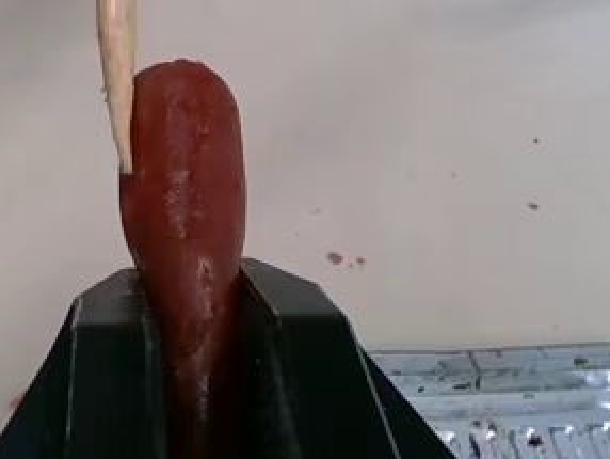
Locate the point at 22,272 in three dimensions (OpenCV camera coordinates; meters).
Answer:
(-0.079, 0.012, 0.228)

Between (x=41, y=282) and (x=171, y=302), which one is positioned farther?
(x=41, y=282)

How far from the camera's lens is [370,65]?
32.4cm

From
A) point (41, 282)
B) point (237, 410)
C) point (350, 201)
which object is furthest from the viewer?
point (350, 201)

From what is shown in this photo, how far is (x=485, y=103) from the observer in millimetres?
327

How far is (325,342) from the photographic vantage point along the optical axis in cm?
7.5

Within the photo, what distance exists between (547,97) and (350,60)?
0.077 meters

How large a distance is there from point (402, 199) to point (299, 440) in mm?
223

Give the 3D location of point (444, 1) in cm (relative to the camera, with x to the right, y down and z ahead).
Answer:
(5.6, -9.4, 36.0)

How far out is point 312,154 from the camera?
28.7 centimetres

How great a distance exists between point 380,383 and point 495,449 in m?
0.172

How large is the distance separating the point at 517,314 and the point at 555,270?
0.025m

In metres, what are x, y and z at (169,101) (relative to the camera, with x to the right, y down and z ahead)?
(-0.015, -0.014, 0.090)

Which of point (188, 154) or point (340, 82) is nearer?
point (188, 154)

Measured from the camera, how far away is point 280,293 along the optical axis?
0.273 feet

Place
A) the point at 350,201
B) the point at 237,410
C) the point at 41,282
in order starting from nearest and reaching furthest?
1. the point at 237,410
2. the point at 41,282
3. the point at 350,201

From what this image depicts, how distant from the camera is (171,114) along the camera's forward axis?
8.9cm

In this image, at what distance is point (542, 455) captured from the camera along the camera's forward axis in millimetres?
238

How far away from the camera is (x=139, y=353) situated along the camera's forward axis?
0.234 ft

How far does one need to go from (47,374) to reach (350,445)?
0.091 ft

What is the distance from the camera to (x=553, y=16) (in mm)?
374
